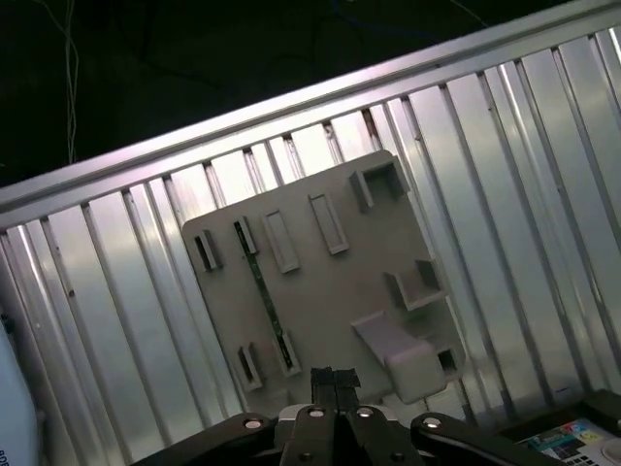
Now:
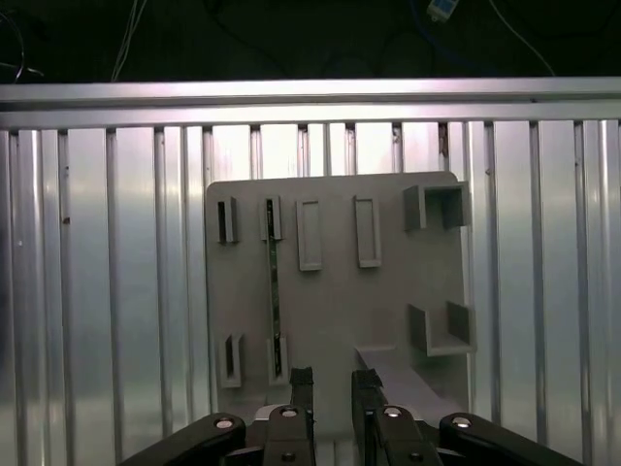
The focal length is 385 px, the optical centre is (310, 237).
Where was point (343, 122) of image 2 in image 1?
[280, 136]
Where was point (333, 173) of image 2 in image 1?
[285, 181]
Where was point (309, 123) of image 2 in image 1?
[251, 146]
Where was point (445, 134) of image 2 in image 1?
[371, 118]
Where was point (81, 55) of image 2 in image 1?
[33, 136]
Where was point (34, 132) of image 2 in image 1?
[20, 227]
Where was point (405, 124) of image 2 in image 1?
[333, 121]
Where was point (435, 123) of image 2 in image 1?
[358, 112]
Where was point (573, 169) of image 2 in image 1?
[489, 113]
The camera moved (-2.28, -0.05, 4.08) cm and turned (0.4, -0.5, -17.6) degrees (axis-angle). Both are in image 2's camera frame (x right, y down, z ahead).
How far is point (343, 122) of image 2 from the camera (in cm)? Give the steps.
In image 1: (280, 136)
Lens distortion: small
Corrected for the turn = (280, 136) rotated by (-0.4, 0.5, 17.6) degrees = (315, 135)
Disparity in x = 315 - 343 = -28 px
Pixels from centre = 315 - 310 = 5 px
Depth = (focal length * move right - pixels from centre * move ahead) / disparity = (385 * (-2.28) - 5 * 4.08) / (-28) = (-877.8 - 20.4) / (-28) = -898.2 / (-28) = 32.1 cm
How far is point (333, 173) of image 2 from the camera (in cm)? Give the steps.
In image 1: (285, 181)
Lens distortion: small
Corrected for the turn = (285, 181) rotated by (-0.4, 0.5, 17.6) degrees = (306, 179)
Disparity in x = 306 - 333 = -27 px
Pixels from centre = 306 - 310 = -4 px
Depth = (focal length * move right - pixels from centre * move ahead) / disparity = (385 * (-2.28) - (-4) * 4.08) / (-27) = (-877.8 - (-16.32)) / (-27) = -861.48 / (-27) = 31.9 cm
